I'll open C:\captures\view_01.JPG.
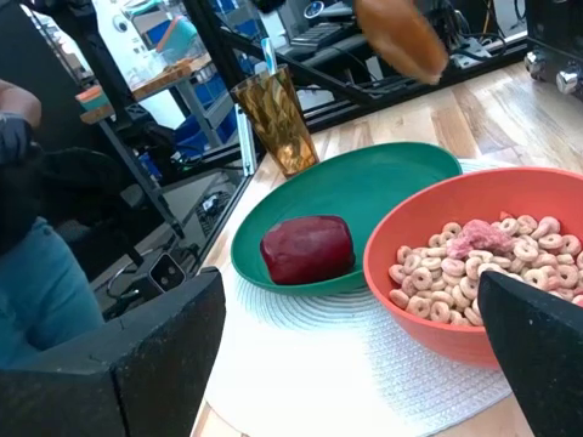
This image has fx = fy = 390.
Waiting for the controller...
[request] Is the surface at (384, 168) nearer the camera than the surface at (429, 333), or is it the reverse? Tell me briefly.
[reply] That would be the surface at (429, 333).
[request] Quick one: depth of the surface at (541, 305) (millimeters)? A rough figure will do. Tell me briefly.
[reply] It's 79 millimetres away.
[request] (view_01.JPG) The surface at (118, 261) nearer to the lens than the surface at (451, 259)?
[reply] Nope.
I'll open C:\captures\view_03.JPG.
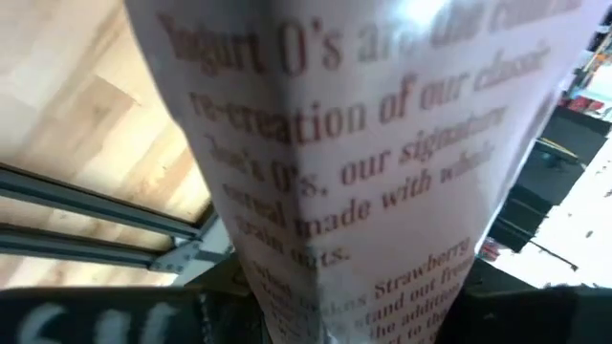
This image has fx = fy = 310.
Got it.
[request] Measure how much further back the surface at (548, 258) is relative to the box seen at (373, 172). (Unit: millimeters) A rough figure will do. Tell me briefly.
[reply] It's 2475 millimetres deeper.
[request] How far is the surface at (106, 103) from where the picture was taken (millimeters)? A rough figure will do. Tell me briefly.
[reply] Depth: 303 millimetres.
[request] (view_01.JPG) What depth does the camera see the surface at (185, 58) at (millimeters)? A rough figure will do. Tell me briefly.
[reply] It's about 2618 millimetres away.
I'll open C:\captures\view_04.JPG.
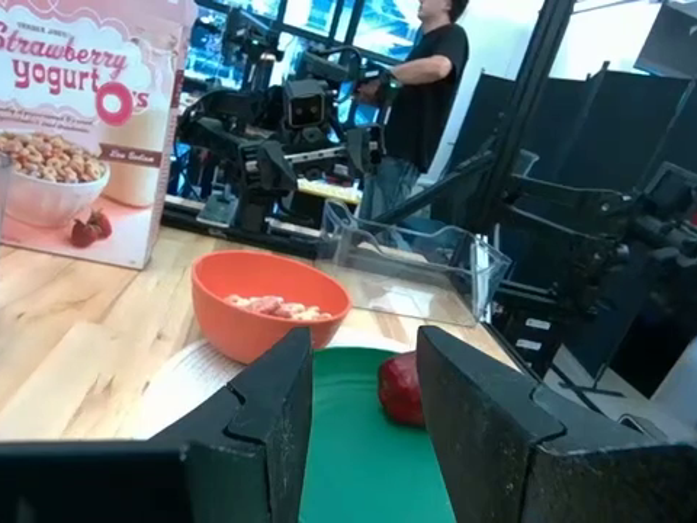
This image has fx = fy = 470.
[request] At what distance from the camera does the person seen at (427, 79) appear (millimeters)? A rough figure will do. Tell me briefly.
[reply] It's about 2299 millimetres away.
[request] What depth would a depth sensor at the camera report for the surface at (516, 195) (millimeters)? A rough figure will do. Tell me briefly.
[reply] Approximately 1012 millimetres.
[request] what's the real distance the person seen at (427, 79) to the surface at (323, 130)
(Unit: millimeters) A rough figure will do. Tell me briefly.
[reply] Roughly 1886 millimetres in a straight line.
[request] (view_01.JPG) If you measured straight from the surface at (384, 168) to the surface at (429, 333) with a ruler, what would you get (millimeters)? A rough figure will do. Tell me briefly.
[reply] I get 315 millimetres.
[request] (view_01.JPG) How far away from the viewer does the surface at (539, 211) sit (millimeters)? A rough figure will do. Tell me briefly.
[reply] 272 millimetres or so.
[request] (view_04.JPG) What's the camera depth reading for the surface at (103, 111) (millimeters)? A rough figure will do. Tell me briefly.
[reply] Estimated at 491 millimetres.
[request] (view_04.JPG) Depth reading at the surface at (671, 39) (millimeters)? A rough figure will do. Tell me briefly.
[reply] That's 3824 millimetres.
